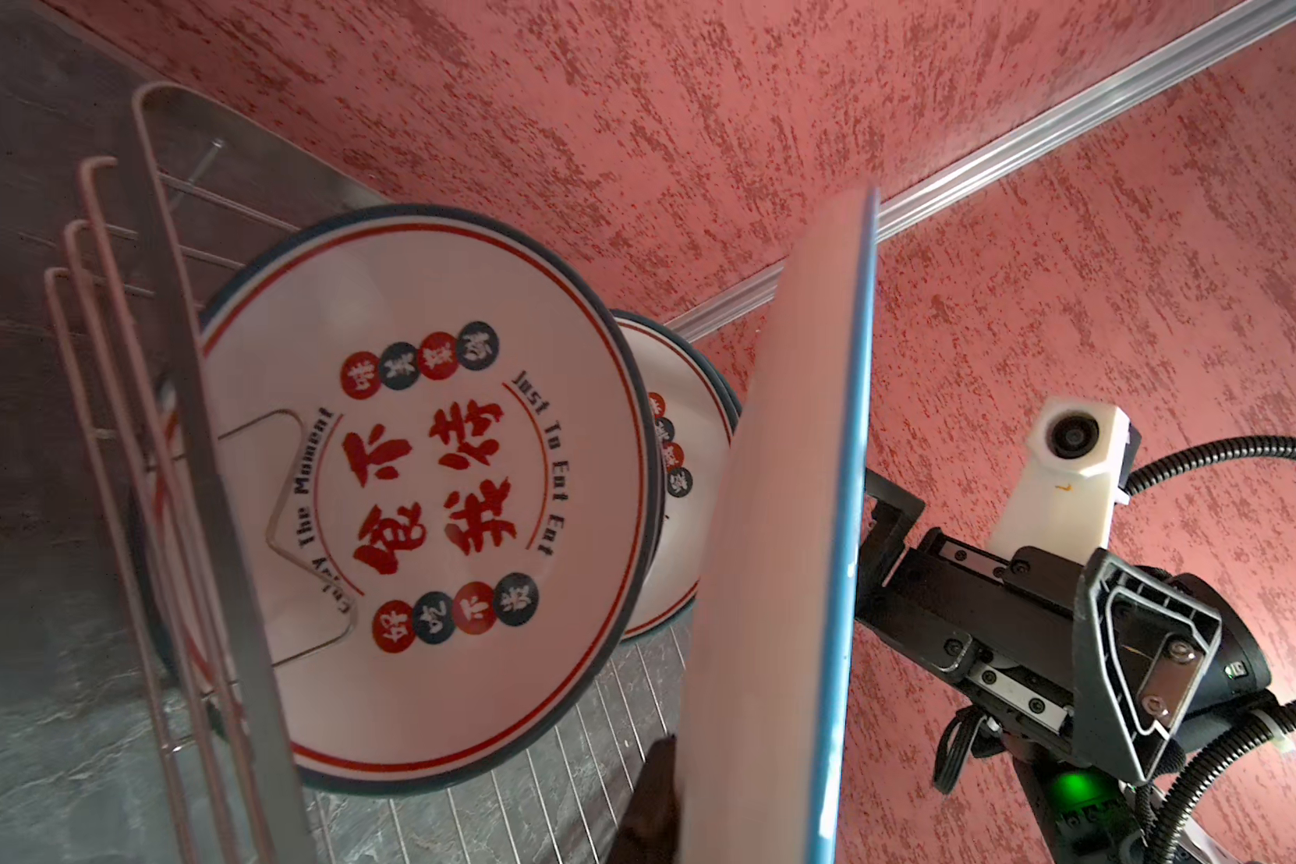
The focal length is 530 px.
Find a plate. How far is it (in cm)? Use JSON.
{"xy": [433, 423], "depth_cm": 21.0}
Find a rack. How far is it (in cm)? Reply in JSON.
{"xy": [476, 855], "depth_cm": 29.4}
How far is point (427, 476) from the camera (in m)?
0.208
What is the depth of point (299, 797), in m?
0.134
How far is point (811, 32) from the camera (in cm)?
43.4
